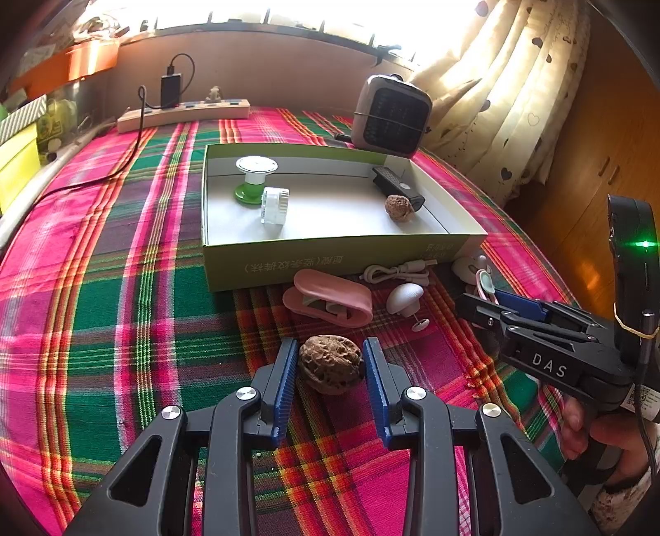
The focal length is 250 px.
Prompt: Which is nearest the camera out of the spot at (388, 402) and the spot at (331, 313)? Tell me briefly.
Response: The spot at (388, 402), I think.

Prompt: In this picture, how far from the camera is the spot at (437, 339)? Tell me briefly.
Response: Estimated at 15.7 centimeters.

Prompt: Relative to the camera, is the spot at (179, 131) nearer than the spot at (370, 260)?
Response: nope

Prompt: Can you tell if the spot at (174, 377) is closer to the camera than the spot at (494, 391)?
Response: yep

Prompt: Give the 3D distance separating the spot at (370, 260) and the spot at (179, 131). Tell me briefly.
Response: Close to 36.2 centimeters.

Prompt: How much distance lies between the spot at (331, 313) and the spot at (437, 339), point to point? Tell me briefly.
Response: Best guess: 7.6 centimeters.

